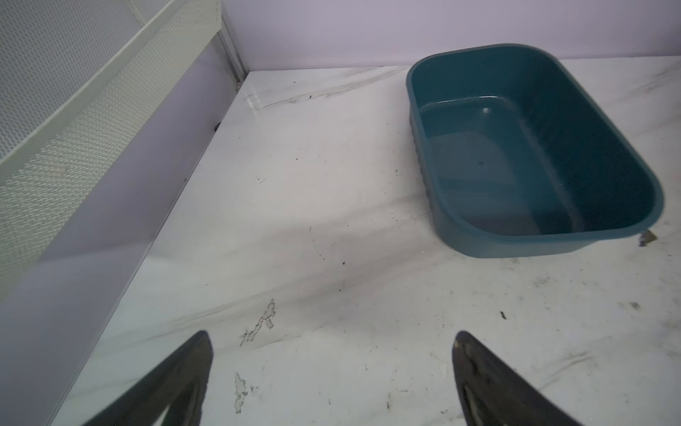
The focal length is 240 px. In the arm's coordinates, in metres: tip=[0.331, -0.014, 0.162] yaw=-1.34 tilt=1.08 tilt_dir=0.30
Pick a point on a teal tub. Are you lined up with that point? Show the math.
Teal tub: pixel (516, 147)
Where the gripper would land if lowered vertically: (354, 371)
Offset right in the picture ≈ 0.212 m
Offset up in the picture ≈ 0.209 m
Picture right, in the arm's axes = (cos(yaw), sin(yaw)) = (cos(-1.34), sin(-1.34)) = (0.229, -0.973)
Picture up, in the arm's axes = (-sin(yaw), cos(yaw)) = (0.973, 0.229)
Move = offset right × picture right + offset up × picture up = 0.212 × (0.229, -0.973) + 0.209 × (0.973, 0.229) = (0.252, -0.158) m
New position = tip + move = (0.331, -0.014) + (0.252, -0.158) = (0.583, -0.172) m
Length of the move = √(0.252² + (-0.158)²) = 0.297 m
Lined up (within 0.02 m)? 0.297 ≥ 0.02, so no
